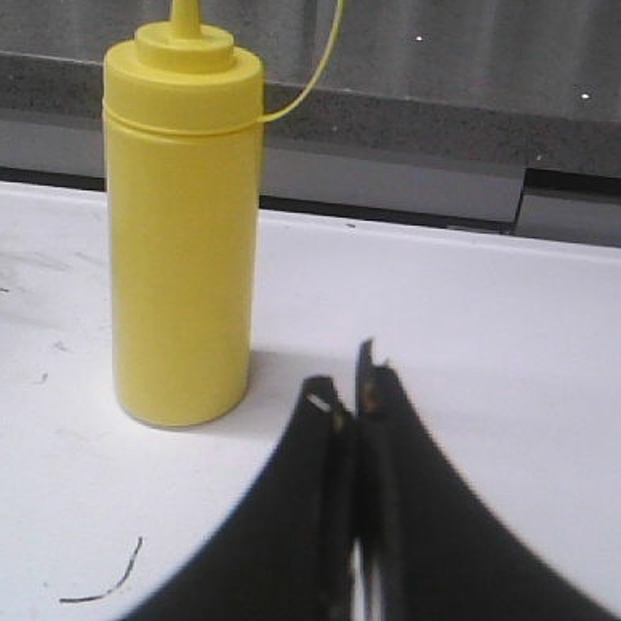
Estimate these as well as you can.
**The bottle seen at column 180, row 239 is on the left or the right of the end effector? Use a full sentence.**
The bottle seen at column 180, row 239 lies to the gripper's left.

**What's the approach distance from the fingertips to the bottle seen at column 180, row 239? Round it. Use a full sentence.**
Along where the gripper points, the separation between its tips and the bottle seen at column 180, row 239 is 19 centimetres.

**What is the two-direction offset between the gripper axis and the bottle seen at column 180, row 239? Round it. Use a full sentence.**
To line the gripper up with the bottle seen at column 180, row 239 in its own frame, it should move 7 centimetres to the left and 5 centimetres down.

